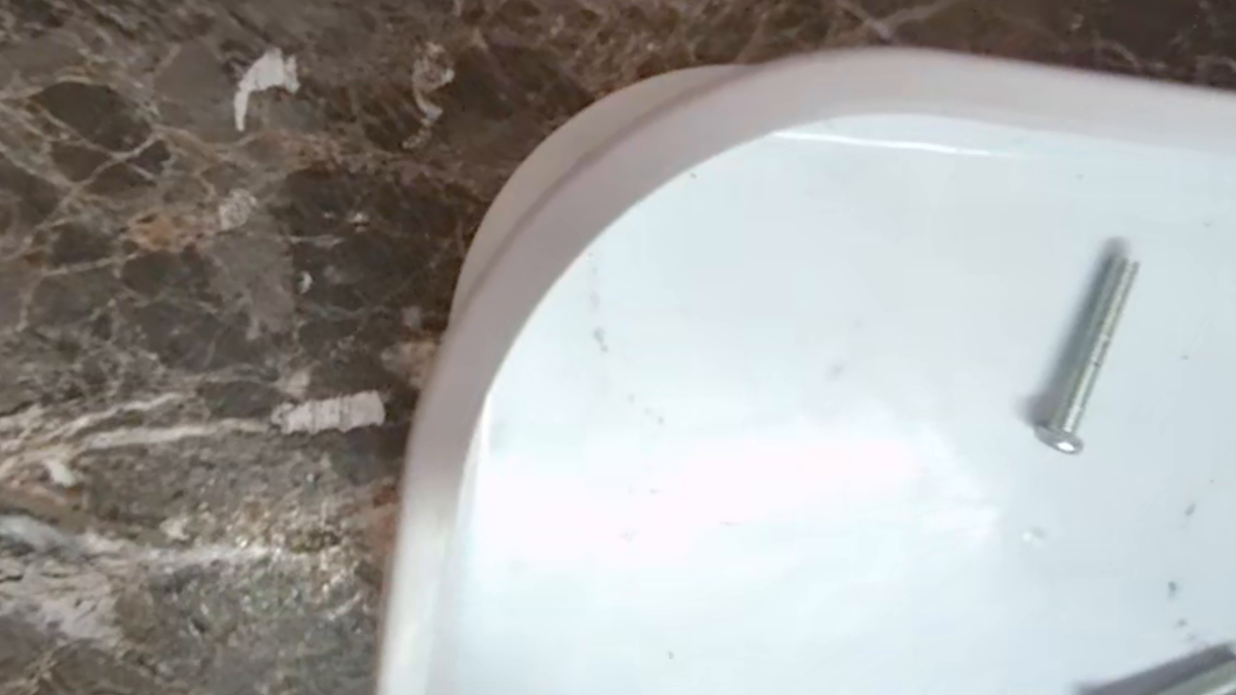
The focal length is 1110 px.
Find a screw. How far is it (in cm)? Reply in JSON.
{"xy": [1120, 270], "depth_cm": 18.6}
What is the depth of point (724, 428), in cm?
18.7
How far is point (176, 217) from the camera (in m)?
0.17
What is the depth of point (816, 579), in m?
0.20
